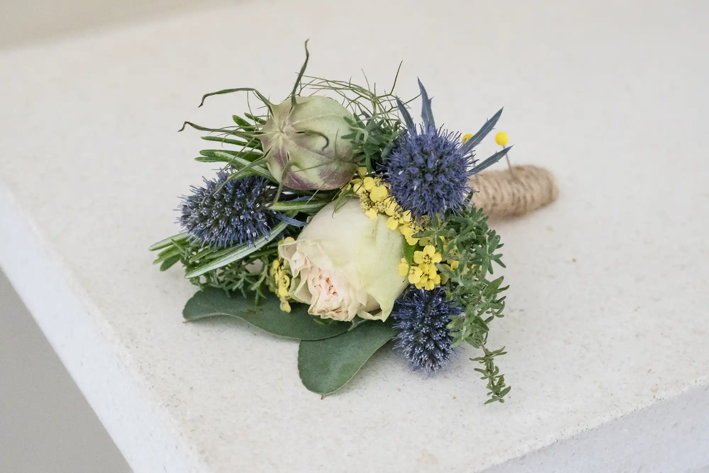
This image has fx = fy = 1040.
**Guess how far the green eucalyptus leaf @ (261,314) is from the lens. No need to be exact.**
28 cm

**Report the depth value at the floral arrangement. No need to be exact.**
25 cm

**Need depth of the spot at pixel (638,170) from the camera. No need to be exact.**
37 cm

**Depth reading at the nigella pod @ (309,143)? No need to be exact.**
25 cm

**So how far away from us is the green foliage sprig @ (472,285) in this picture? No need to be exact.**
25 cm

